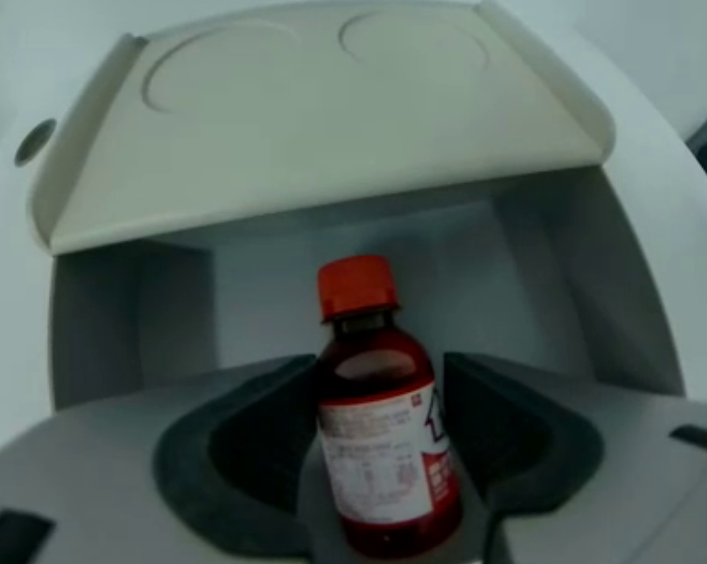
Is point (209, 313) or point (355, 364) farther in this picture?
point (209, 313)

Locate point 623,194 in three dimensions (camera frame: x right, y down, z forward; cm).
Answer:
(20.0, -5.5, 14.2)

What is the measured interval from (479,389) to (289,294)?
9.2cm

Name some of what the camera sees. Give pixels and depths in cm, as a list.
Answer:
- small bottle [380, 444]: 8.7 cm

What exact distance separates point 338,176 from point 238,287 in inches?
3.49

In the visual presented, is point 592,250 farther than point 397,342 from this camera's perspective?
Yes

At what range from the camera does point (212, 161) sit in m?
0.078

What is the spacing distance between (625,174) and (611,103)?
0.111m

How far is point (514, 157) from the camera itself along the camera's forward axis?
0.077m

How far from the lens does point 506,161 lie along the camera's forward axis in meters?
0.077

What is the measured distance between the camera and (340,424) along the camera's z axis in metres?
0.092

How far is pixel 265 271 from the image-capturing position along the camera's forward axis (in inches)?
5.36

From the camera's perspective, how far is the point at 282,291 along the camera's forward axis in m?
0.135

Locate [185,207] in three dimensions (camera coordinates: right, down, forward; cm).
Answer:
(-5.0, -2.0, 7.4)

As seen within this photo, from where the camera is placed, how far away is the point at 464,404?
0.269ft

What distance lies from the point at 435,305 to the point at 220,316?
0.344 ft

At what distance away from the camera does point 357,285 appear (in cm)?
9.8

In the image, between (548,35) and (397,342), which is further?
(548,35)
